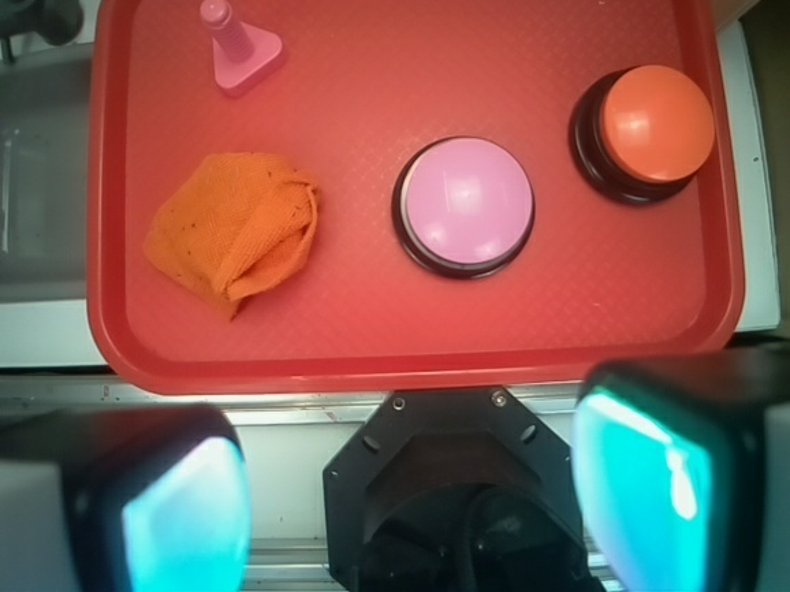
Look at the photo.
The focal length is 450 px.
The pink button at 465,201 is approximately eight centimetres in width.
The pink button at 465,201 and the red tray at 409,358 are ten centimetres apart.
Side to side, the width of the crumpled orange cloth at 233,229 is about ten centimetres.
The distance between the lens and the orange button at 652,130 is twenty-six centimetres.
